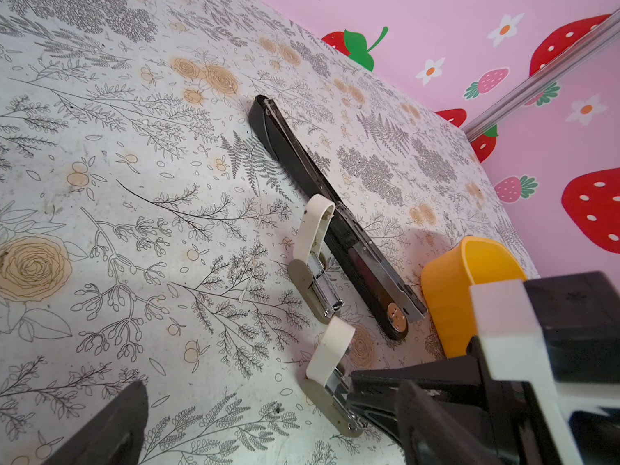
Prompt: In comparison with the yellow tub at (446, 287), is the black stapler positioned left or right in the photo?
Response: left

Prompt: Vertical direction only, in the image: which way is the black stapler from the yellow tub at (446, 287), up or down?
Response: up

